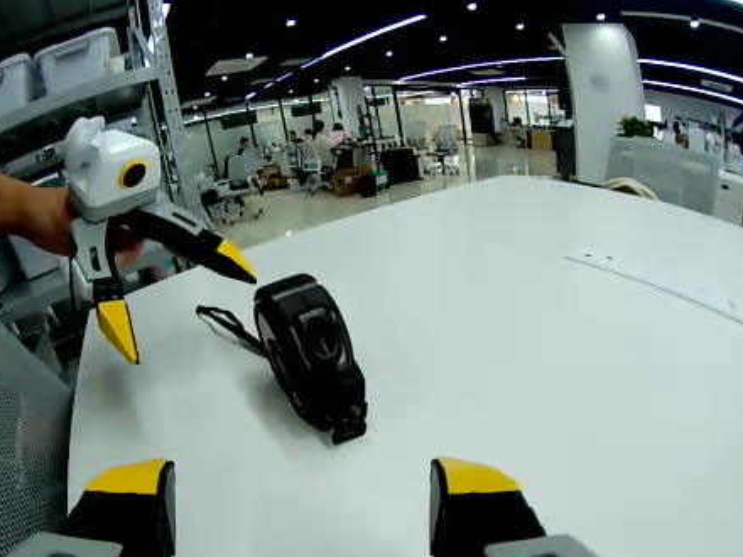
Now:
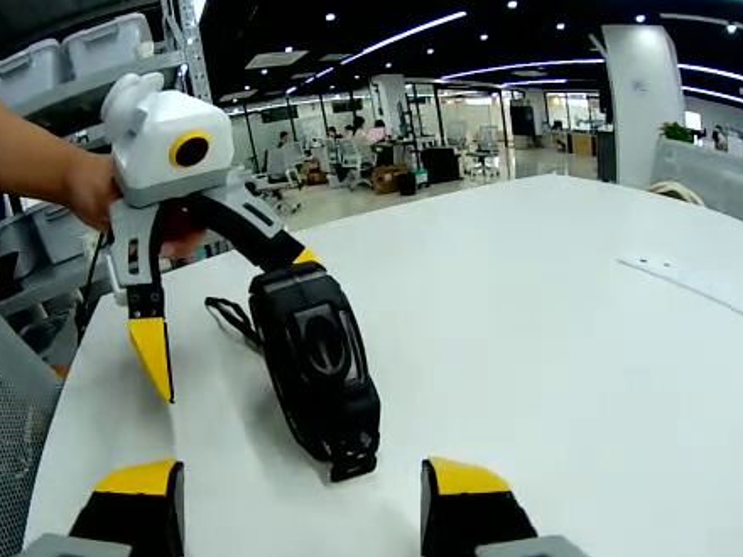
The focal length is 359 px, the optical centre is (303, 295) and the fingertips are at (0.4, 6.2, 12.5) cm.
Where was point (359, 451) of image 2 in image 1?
[352, 418]
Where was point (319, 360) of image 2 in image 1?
[320, 349]
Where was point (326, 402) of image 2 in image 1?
[326, 382]
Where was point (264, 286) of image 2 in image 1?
[271, 295]
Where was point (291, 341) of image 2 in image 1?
[296, 337]
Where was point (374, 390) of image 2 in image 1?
[358, 370]
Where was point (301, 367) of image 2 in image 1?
[305, 356]
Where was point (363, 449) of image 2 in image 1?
[355, 417]
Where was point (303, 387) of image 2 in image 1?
[306, 371]
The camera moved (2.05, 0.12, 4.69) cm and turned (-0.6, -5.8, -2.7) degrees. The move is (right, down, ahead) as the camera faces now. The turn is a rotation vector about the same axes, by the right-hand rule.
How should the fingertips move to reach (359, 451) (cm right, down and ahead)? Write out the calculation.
In image 1: (352, 418)
Lens distortion: too large to triangulate
Depth ~ 15.4 cm
Right of the camera ~ 2.6 cm
Down from the camera ~ 7.2 cm
Offset = (right, down, depth) - fingertips = (2.6, 7.2, 15.4) - (0.4, 6.2, 12.5) = (2.2, 1.0, 2.9) cm
Between the fingers? no
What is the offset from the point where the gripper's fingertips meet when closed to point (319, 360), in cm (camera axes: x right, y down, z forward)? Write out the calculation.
In image 1: (320, 349)
Lens distortion: small
Corrected for the turn = (320, 349) rotated by (0.6, 5.8, 2.7) degrees = (354, 347)
Disparity in x = 354 - 319 = 35 px
Pixels from centre = 354 - 303 = 51 px
Depth = (focal length * move right - pixels from centre * move ahead) / disparity = (359 * 2.05 - 51 * 4.69) / 35 = (735.95 - 239.19) / 35 = 496.76 / 35 = 14.2 cm
Right of the camera = (x - centre x) * depth / focal length = (319 - 303) * 14.2 / 359 = 0.6 cm
Down from the camera = (y - centre y) * depth / focal length = (360 - 295) * 14.2 / 359 = 2.6 cm
Offset = (right, down, depth) - fingertips = (0.6, 2.6, 14.2) - (0.4, 6.2, 12.5) = (0.2, -3.6, 1.7) cm
Between the fingers? no
